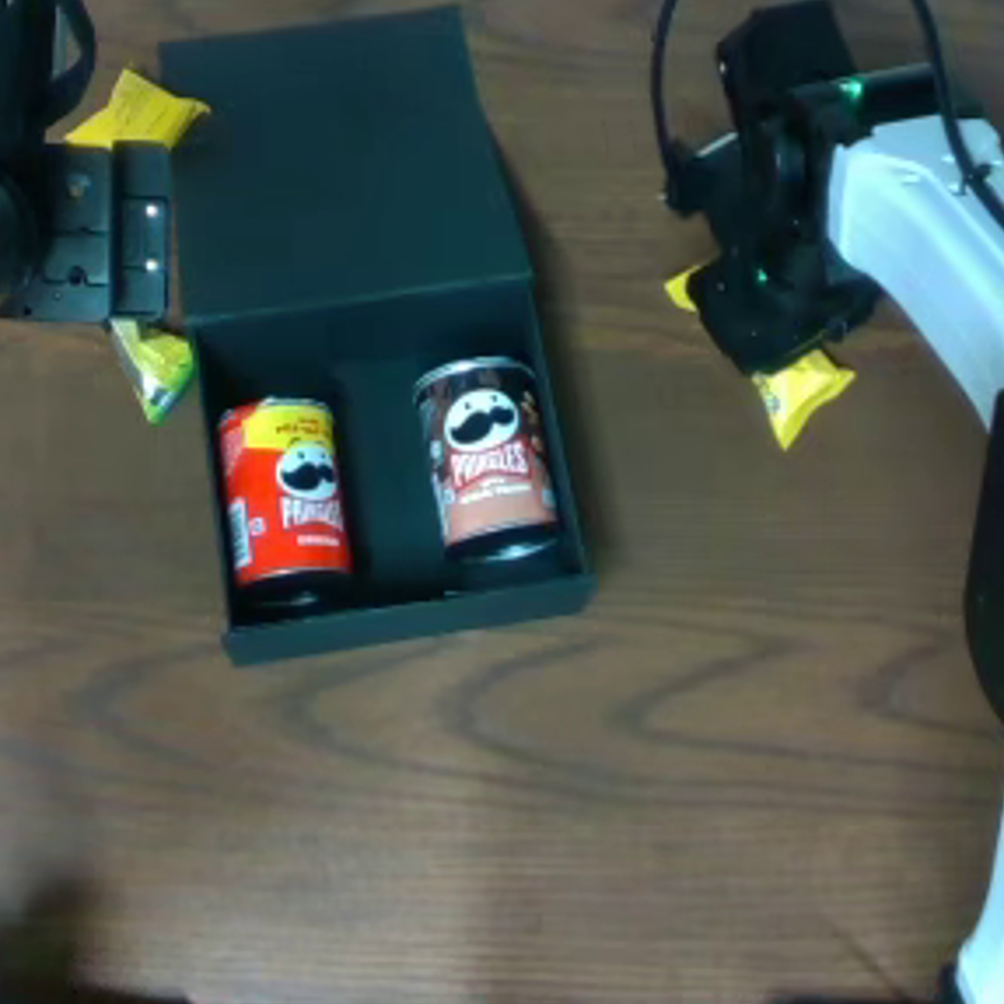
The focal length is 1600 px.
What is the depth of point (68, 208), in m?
0.582
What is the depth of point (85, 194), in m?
0.581
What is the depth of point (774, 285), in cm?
80.3
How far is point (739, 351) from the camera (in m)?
0.842
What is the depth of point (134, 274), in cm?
60.9
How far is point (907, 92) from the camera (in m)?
0.676
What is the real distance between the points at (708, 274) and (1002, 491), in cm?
34.6
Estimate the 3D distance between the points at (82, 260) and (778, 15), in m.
0.364
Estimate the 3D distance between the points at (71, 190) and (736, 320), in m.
0.397
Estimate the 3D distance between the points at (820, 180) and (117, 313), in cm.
29.9
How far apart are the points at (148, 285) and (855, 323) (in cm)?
42.2
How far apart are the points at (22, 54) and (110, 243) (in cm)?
11.2
